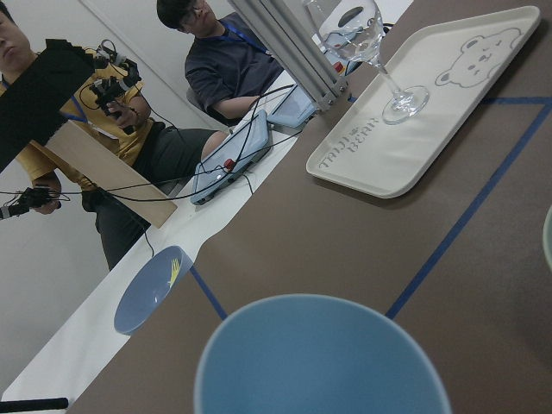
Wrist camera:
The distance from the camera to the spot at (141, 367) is 60.0cm.
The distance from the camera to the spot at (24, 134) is 105.1cm.
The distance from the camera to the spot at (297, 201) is 60.1cm.
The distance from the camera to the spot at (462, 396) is 28.5cm.
